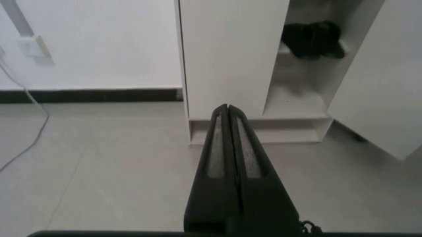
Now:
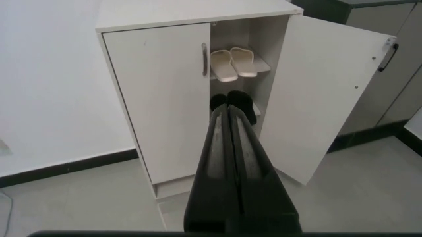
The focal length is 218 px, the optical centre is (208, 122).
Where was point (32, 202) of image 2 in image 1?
[64, 122]
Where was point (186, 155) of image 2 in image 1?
[240, 83]
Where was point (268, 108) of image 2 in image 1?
[371, 28]
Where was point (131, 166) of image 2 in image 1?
[169, 108]
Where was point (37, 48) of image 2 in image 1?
out of view
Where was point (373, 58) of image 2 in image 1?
out of view
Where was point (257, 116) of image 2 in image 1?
[345, 53]
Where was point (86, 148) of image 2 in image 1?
[125, 75]
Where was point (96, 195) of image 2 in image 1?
[127, 128]
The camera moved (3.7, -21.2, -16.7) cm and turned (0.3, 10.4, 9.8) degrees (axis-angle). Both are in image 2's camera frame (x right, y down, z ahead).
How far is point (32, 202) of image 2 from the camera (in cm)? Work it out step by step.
Match in image 1: (64, 122)
Lens distortion: small
With the camera's turn undone = (64, 122) rotated by (-0.3, -10.4, -9.8) degrees = (1, 155)
Parallax in y = 155 - 202 = -47 px
Pixels from centre = 155 - 122 = 33 px
Depth = (focal length * move down - pixels from centre * move ahead) / parallax = (218 * (-21.2) - 33 * (-16.7)) / (-47) = (-4621.6 - (-551.1)) / (-47) = -4070.5 / (-47) = 86.6 cm
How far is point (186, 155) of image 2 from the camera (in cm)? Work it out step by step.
Match in image 1: (240, 83)
Lens distortion: small
With the camera's turn undone = (240, 83) rotated by (-0.3, -10.4, -9.8) degrees = (193, 83)
Parallax in y = 83 - 155 = -72 px
Pixels from centre = 83 - 122 = -39 px
Depth = (focal length * move down - pixels from centre * move ahead) / parallax = (218 * (-21.2) - (-39) * (-16.7)) / (-72) = (-4621.6 - 651.3) / (-72) = -5272.9 / (-72) = 73.2 cm
